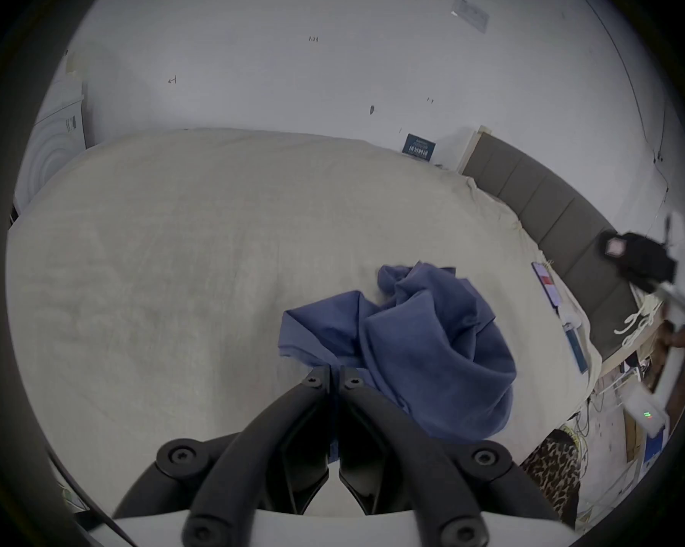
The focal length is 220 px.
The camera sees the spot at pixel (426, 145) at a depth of 0.987 m.
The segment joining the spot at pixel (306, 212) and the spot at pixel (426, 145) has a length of 1.001 m.
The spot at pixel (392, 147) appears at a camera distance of 0.983 m.
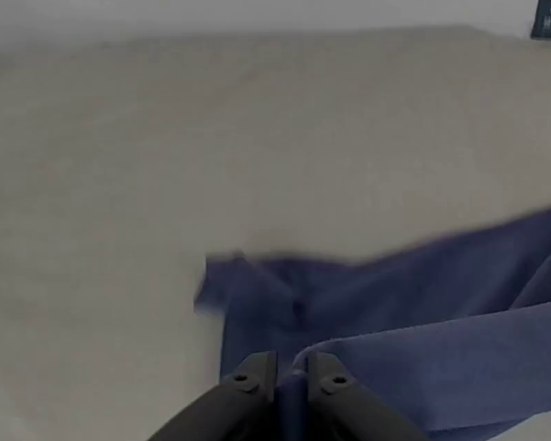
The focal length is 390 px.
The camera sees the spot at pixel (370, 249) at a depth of 0.345 m.
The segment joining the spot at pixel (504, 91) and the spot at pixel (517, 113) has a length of 0.078 m.
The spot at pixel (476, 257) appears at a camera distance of 0.324 m.
